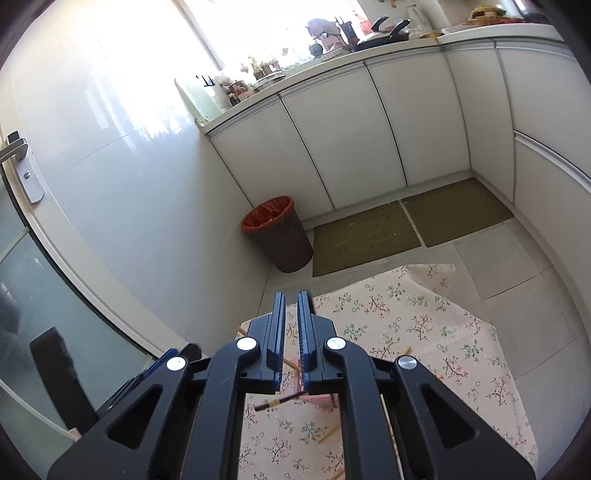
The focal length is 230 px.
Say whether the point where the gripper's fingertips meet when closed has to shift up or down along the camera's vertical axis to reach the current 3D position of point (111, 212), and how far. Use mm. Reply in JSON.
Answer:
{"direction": "up", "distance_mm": 124}

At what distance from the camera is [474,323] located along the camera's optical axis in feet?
1.010

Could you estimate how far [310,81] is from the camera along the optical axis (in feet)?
2.550

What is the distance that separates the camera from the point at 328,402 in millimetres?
317

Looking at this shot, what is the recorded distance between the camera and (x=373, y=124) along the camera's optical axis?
86.2cm

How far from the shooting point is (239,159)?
105.1 cm

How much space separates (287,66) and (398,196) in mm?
1102

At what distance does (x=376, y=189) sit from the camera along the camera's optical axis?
1070 millimetres

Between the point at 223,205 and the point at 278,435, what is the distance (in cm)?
90.1

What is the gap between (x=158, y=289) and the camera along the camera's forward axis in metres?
0.574

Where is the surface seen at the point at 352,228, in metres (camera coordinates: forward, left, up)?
(1.132, -0.311, 0.082)

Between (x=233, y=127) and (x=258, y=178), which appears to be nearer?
(x=233, y=127)

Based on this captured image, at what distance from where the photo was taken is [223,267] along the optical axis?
87.7 cm

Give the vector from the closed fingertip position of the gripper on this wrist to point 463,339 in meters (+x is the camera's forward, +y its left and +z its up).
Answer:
(0.171, -0.310, -0.136)

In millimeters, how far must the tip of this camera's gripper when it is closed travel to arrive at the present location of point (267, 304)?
923

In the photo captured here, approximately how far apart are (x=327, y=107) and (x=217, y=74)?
937 mm

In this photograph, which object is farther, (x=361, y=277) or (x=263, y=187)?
(x=263, y=187)

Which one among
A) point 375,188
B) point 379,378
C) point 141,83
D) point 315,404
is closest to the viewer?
point 379,378

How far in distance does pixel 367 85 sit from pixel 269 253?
2.911 ft

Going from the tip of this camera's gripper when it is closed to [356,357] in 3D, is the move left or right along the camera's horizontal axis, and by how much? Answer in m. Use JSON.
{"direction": "right", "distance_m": 0.021}

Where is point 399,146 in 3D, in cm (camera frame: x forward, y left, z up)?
(90.7, -50.3, 45.5)

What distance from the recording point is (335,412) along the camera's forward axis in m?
0.321

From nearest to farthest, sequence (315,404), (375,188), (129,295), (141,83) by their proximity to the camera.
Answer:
1. (315,404)
2. (129,295)
3. (141,83)
4. (375,188)

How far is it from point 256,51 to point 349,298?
162.9 cm

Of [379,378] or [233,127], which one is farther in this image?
[233,127]

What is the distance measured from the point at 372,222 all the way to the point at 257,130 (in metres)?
0.715

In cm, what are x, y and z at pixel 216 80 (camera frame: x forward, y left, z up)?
(117.0, 50.0, 109.0)
